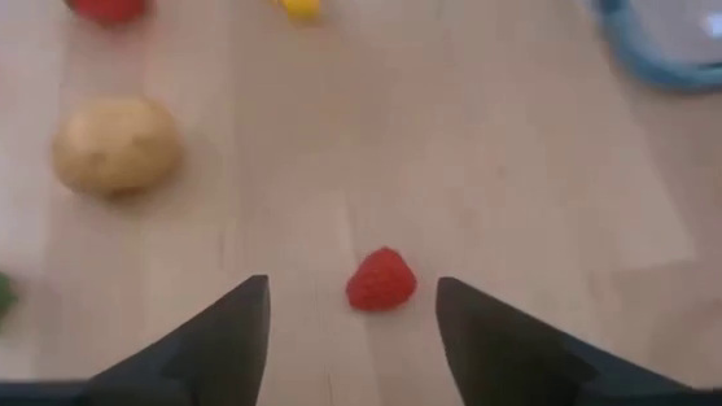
From where this photo was taken, how far away is the small red berry?
6 in from the camera.
the small red berry, width
I'd say 1 in.
